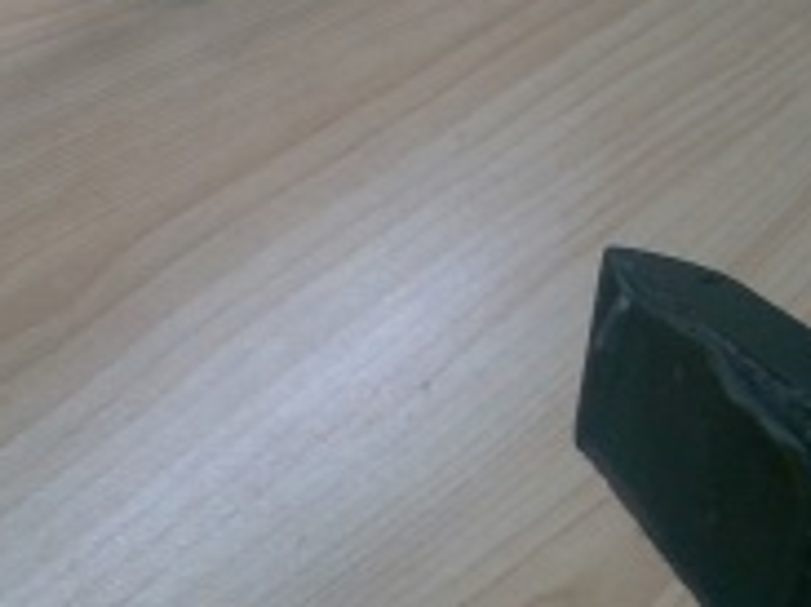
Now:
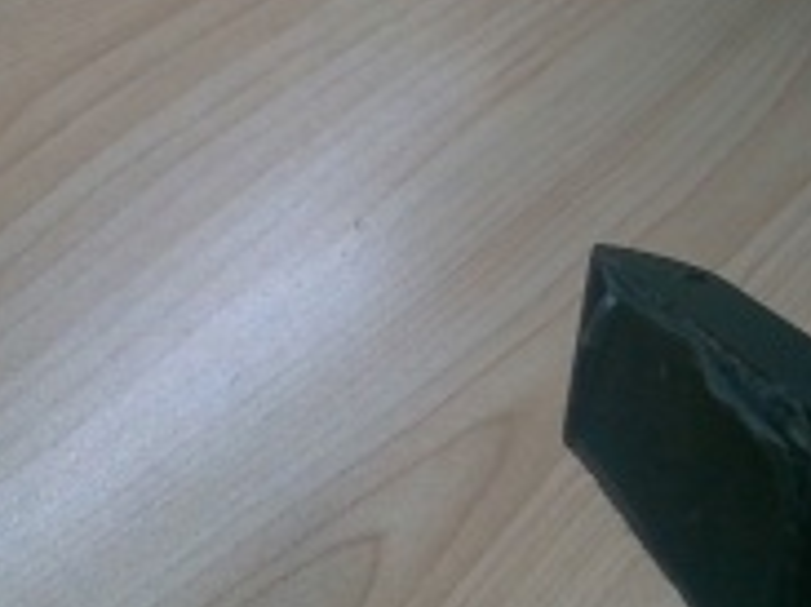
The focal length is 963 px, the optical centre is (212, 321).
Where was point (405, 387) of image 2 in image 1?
[467, 557]
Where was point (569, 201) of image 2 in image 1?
hidden
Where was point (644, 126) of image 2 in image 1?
hidden
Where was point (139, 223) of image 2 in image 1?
[215, 380]
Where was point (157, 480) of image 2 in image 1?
out of view
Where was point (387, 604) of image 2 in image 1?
out of view
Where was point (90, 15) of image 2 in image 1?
[176, 169]
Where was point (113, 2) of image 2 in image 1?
[197, 156]
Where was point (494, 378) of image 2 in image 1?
[556, 551]
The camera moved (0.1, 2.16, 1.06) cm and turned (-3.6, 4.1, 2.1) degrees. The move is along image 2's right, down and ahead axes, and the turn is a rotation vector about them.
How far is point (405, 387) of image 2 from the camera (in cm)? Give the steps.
In image 1: (467, 557)
Lens distortion: small
Corrected for the turn = (467, 557) rotated by (3.6, -4.1, -2.1) degrees = (399, 483)
Parallax in y = 483 − 387 = 96 px
Pixels from centre = 483 − 321 = 162 px
Depth = (focal length × move down − pixels from centre × move ahead) ÷ parallax = (963 × 2.16 − 162 × 1.06) ÷ 96 = (2080.08 − 171.72) ÷ 96 = 1908.36 ÷ 96 = 19.9 cm
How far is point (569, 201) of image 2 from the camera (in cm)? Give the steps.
In image 1: hidden, so can't triangulate
Depth ≈ 22.7 cm
